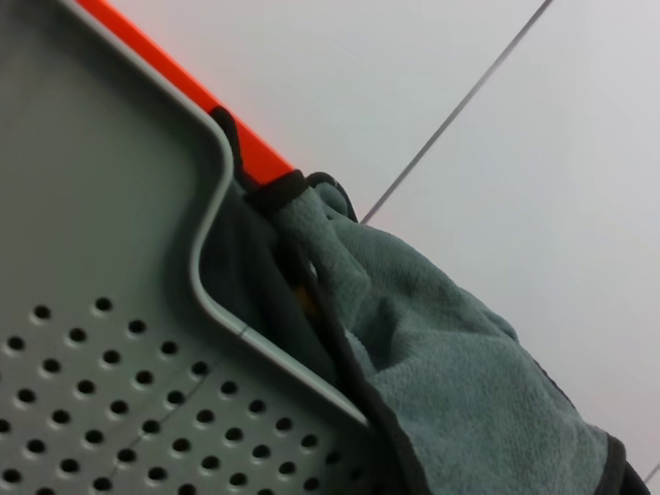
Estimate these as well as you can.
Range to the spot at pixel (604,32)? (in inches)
18.5 inches

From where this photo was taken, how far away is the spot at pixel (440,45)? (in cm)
43.3 centimetres

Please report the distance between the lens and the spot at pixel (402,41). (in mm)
424 millimetres

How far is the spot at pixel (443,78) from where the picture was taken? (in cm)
43.7 centimetres

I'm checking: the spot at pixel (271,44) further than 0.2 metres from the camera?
yes

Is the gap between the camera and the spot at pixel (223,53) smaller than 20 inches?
yes

